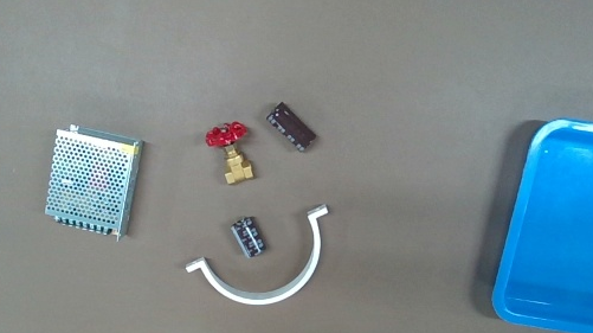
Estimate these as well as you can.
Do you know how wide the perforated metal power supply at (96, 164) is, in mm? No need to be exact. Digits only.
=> 104
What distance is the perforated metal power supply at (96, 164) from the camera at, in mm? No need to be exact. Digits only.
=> 571
